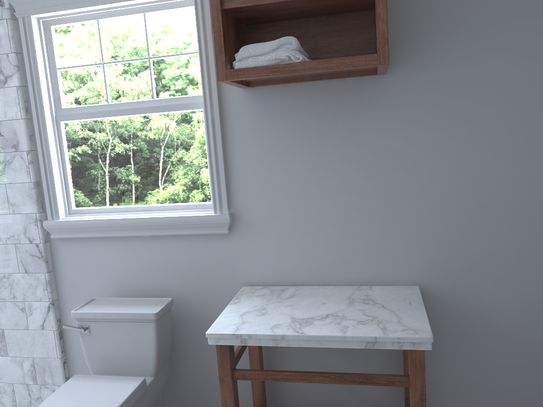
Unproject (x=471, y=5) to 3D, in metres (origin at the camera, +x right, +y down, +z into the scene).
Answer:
(0.81, -0.81, 1.92)

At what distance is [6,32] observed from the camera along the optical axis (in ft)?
7.61

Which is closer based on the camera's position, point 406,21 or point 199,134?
point 406,21

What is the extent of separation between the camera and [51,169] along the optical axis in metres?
2.42

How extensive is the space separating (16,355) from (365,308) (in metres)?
3.82

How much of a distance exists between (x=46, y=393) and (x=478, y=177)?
176 inches

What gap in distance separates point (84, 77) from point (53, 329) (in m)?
13.2

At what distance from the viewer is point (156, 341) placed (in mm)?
2175

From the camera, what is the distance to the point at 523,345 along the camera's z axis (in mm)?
2090

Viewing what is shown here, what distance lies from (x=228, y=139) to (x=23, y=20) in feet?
3.89

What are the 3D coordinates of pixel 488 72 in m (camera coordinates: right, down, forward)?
(0.90, -0.54, 1.94)

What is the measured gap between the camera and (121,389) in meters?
2.01

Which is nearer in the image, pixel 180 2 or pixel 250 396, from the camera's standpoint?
pixel 180 2

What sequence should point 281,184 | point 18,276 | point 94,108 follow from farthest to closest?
point 18,276 → point 94,108 → point 281,184

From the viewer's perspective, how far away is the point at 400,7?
6.46ft

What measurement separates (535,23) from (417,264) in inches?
43.3

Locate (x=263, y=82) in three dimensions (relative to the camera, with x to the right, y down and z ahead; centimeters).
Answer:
(-3, -54, 211)

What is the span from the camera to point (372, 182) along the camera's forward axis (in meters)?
2.11

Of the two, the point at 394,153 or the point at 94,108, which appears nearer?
the point at 394,153

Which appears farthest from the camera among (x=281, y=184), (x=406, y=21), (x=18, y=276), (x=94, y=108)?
(x=18, y=276)

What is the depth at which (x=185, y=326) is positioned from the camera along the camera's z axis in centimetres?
243

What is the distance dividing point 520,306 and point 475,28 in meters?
1.21

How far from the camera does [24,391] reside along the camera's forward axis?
4.39m
